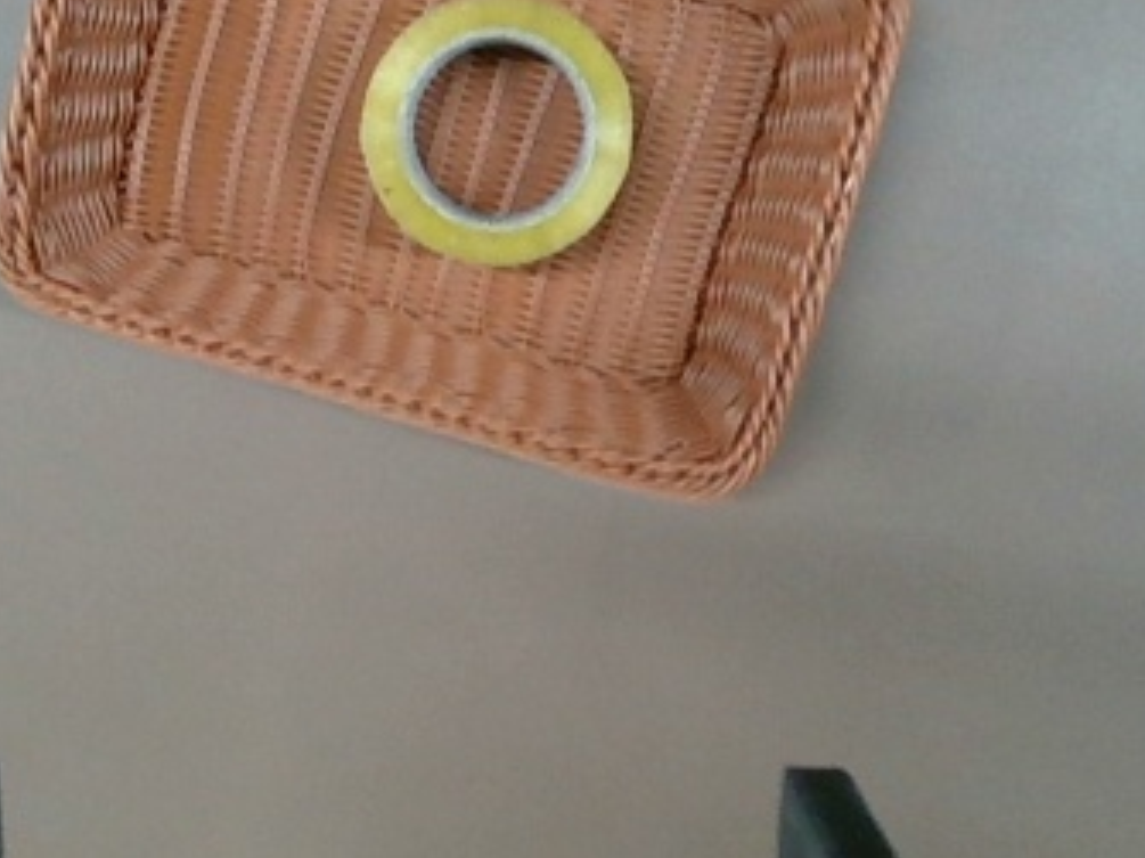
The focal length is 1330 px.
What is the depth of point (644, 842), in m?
0.66
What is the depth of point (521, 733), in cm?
65.0
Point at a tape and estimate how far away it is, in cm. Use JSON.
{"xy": [469, 25], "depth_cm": 54.5}
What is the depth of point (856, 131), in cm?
54.2
